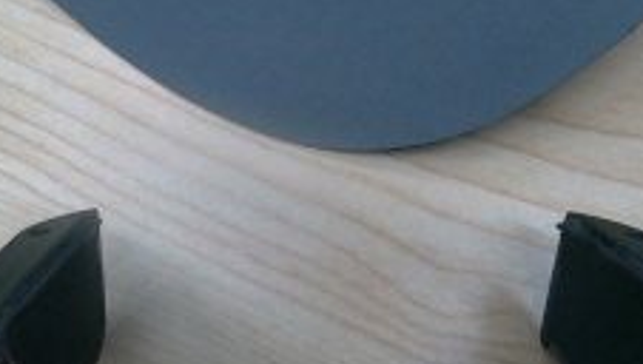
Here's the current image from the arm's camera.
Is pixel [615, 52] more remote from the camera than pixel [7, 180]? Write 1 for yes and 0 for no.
1

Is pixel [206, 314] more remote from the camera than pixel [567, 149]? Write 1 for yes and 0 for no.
0

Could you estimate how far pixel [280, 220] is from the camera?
approximately 11.5 centimetres

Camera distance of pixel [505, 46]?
approximately 11.8 centimetres

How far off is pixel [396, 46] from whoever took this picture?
approximately 12.1 centimetres

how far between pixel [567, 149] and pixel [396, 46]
approximately 4.0 centimetres

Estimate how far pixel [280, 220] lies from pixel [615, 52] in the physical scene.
approximately 8.4 centimetres

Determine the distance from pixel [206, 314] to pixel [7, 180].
approximately 4.8 centimetres

